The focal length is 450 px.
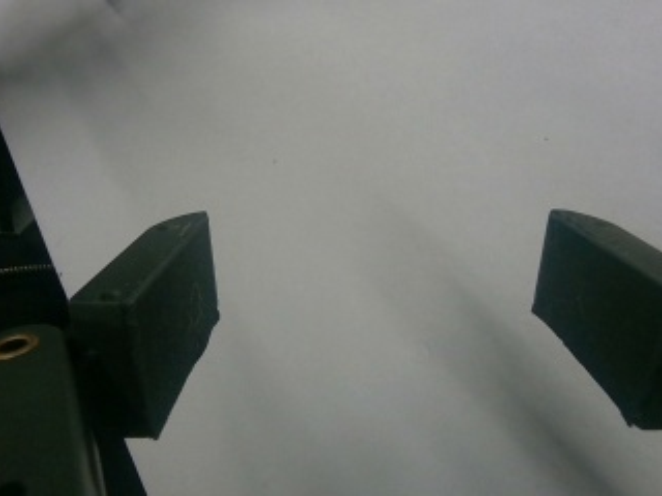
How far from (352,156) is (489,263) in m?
0.07

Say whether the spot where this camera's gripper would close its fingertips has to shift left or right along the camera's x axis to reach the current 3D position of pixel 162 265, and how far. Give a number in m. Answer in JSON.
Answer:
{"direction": "left", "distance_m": 0.042}

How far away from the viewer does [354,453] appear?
5.35 inches

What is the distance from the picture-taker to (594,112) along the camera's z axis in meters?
0.16

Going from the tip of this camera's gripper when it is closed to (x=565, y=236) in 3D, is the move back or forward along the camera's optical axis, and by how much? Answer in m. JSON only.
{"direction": "back", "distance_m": 0.024}

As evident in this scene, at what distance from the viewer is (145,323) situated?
2.83 inches

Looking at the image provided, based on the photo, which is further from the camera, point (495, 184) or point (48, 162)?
point (48, 162)

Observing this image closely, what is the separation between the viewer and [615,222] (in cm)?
14.0

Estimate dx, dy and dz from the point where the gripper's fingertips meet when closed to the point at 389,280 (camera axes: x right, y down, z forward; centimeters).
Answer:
(0.9, 0.5, 4.6)

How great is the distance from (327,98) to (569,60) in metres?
0.10

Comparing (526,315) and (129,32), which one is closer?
(526,315)

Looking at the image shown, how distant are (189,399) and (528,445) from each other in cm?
11.4

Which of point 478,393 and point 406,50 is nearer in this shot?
point 478,393

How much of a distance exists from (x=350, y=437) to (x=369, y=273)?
0.181ft

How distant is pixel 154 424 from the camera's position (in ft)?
0.24

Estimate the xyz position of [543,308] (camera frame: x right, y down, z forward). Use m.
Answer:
(0.047, 0.014, 0.098)

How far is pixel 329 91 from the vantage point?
213 mm

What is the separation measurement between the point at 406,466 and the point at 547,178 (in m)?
0.11

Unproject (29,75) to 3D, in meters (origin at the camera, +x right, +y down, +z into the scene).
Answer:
(-0.221, -0.127, 0.335)

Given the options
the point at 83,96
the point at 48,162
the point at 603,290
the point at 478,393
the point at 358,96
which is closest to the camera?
the point at 603,290

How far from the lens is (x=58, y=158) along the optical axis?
0.27 m

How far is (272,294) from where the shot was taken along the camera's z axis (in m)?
0.17

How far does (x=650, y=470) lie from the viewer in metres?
0.11

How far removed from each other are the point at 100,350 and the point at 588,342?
3.36 inches

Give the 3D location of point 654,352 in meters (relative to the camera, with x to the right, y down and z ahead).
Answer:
(0.050, 0.016, 0.067)

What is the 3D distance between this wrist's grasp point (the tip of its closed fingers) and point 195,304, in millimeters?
45

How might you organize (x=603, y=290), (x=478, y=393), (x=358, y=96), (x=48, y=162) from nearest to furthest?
(x=603, y=290) < (x=478, y=393) < (x=358, y=96) < (x=48, y=162)
